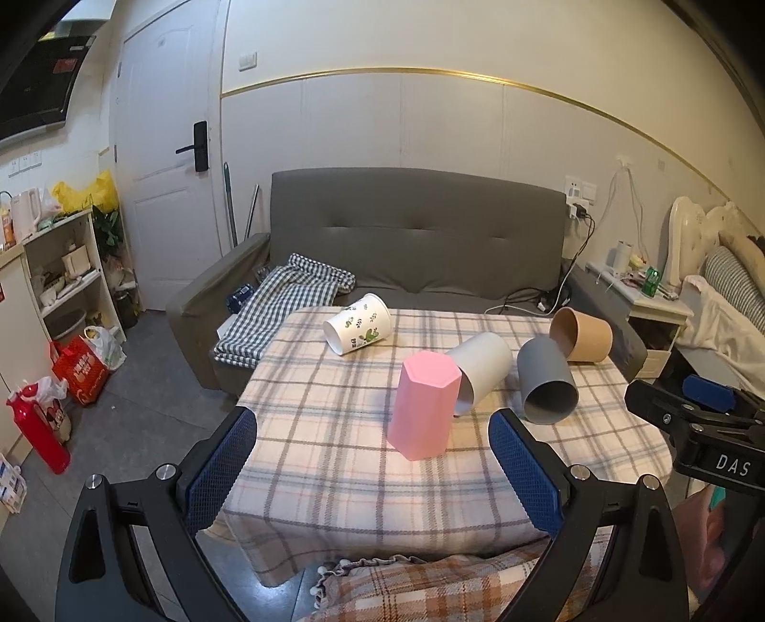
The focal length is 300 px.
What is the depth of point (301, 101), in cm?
90.4
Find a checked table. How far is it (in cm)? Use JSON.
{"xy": [335, 474], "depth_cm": 25.8}
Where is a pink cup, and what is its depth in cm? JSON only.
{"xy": [423, 405], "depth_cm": 24.2}
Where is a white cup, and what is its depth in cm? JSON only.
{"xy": [479, 372], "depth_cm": 29.6}
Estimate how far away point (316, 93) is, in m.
0.88
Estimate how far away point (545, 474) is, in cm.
6.5
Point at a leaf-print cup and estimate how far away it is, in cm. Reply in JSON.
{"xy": [359, 324], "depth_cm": 40.4}
